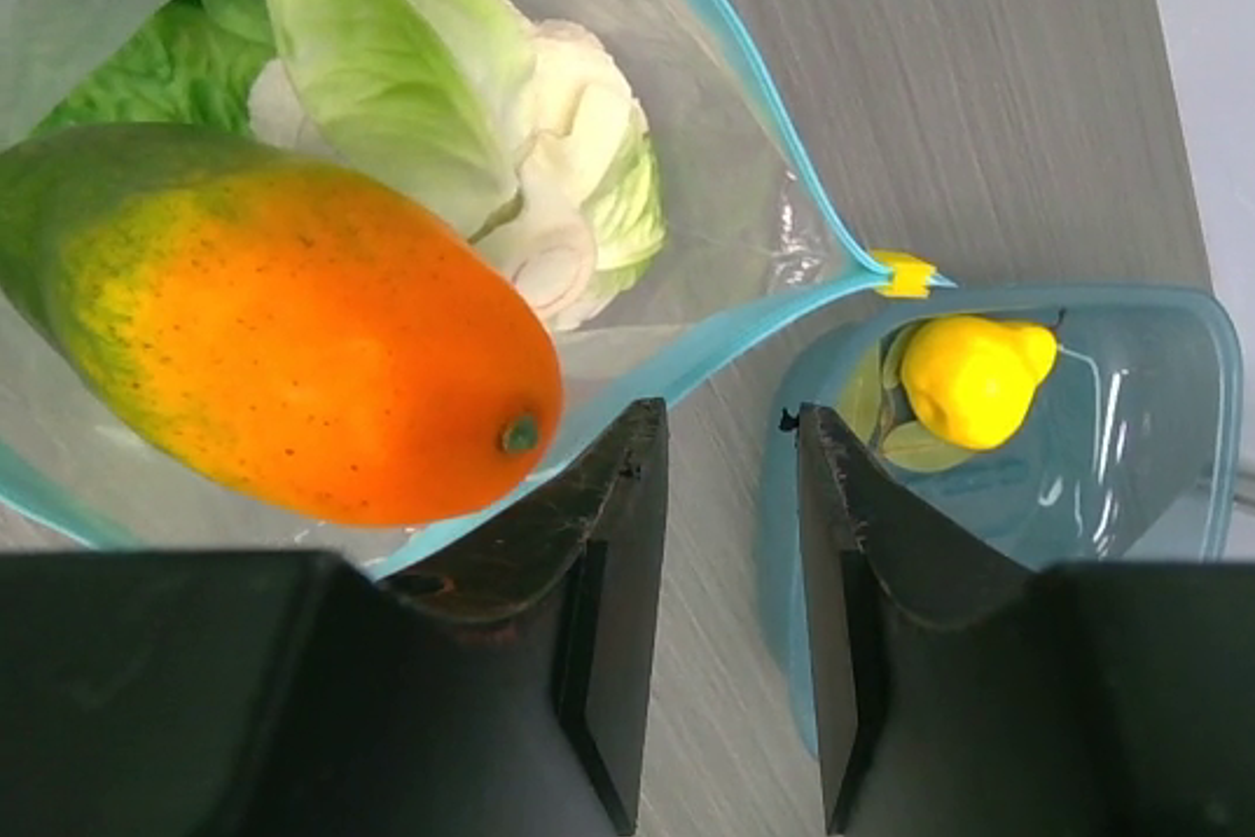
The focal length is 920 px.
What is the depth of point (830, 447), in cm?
11.9
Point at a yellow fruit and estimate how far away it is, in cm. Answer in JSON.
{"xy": [973, 372], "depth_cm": 48.3}
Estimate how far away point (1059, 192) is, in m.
0.587
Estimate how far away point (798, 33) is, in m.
0.460
